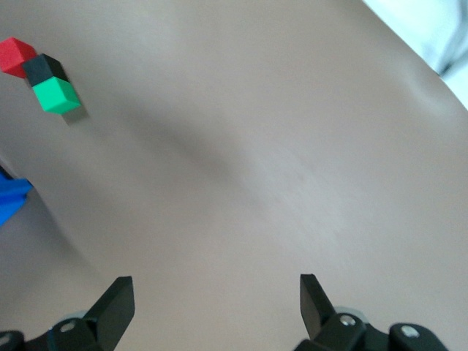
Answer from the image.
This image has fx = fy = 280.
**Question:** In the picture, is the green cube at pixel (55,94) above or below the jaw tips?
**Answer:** Above

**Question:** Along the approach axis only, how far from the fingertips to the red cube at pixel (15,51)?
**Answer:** 22.3 centimeters

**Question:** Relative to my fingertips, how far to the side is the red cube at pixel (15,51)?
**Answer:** Left by 27.0 centimeters

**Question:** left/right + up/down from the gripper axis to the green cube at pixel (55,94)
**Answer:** Left by 22.3 centimeters / up by 14.3 centimeters

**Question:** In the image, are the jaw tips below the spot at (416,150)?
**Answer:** Yes

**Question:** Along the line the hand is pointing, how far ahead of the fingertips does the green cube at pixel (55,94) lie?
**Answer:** 22.4 centimeters

